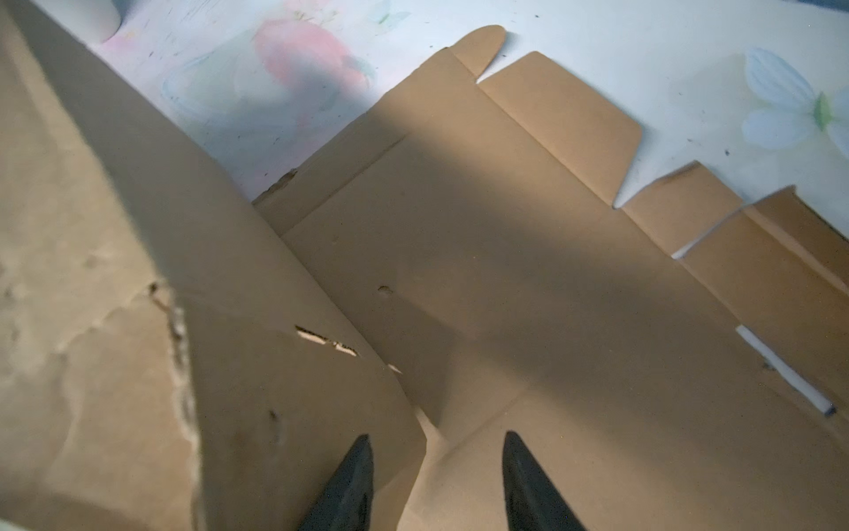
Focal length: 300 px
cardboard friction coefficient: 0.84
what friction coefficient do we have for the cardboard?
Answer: 0.84
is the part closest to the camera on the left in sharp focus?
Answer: No, the near cardboard on the left is blurry.
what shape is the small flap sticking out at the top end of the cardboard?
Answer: It's a small tab with a rounded end.
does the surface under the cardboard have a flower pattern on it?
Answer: Yes, it does.
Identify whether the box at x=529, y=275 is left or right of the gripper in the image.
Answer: Right.
